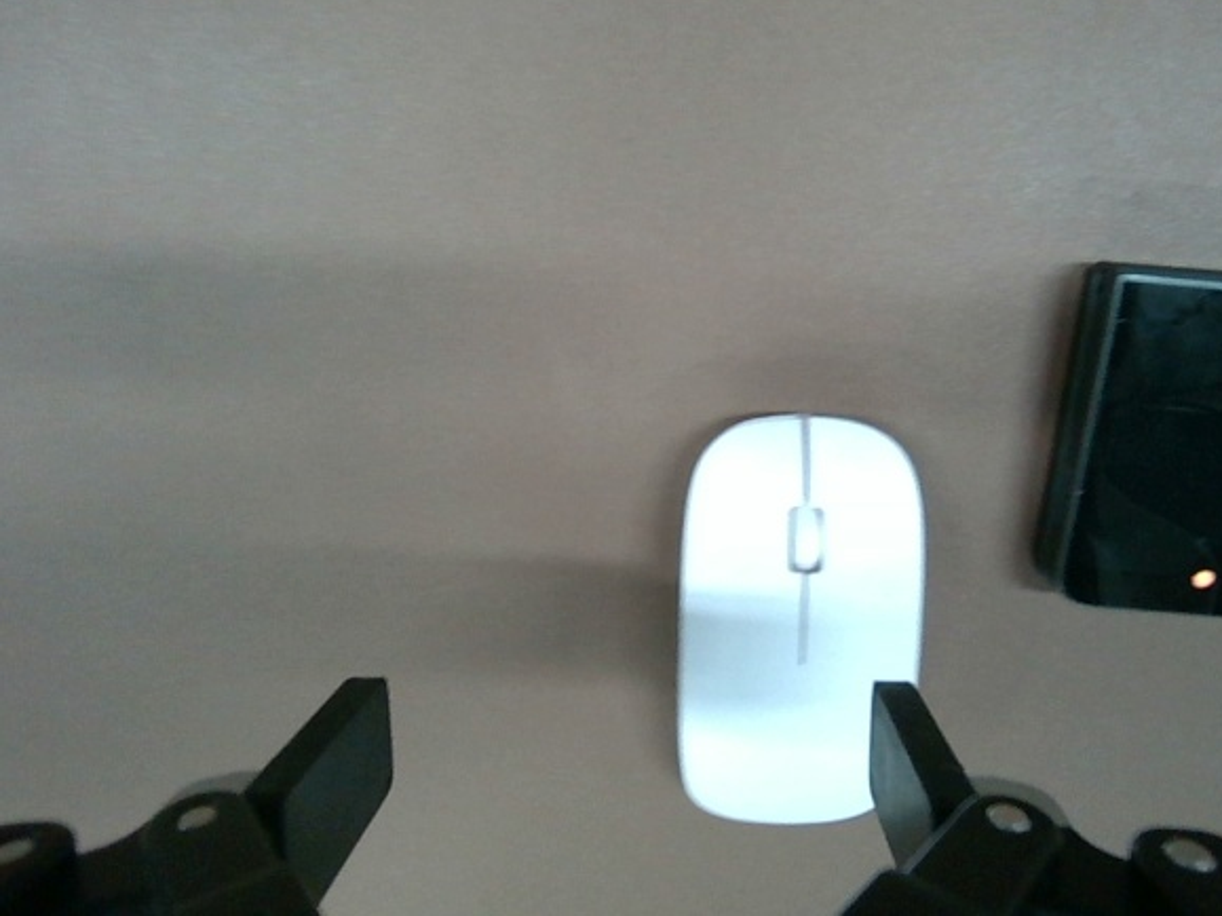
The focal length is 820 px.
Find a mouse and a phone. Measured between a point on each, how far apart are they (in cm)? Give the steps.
Mouse: pixel (800, 619), depth ≈ 19.3 cm
Phone: pixel (1197, 442), depth ≈ 19.2 cm
Gap across the image ≈ 10.3 cm
Depth gap = 19.3 - 19.2 = 0.1 cm
Straight-line distance = sqrt(gap across the image^2 + depth gap^2) = sqrt(10.3^2 + 0.1^2) = 10.3 cm
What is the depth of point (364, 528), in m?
0.213
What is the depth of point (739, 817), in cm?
21.2
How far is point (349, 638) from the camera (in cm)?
22.0
